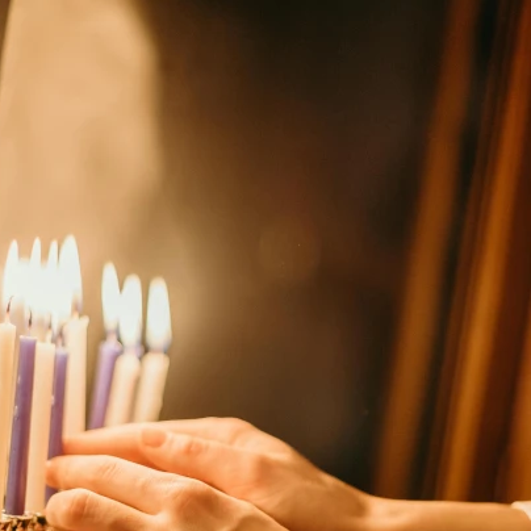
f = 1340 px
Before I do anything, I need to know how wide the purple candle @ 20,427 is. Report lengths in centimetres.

0.8 cm

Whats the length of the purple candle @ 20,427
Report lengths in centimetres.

8.8 cm

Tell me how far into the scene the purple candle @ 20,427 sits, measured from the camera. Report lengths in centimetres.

66.0 cm

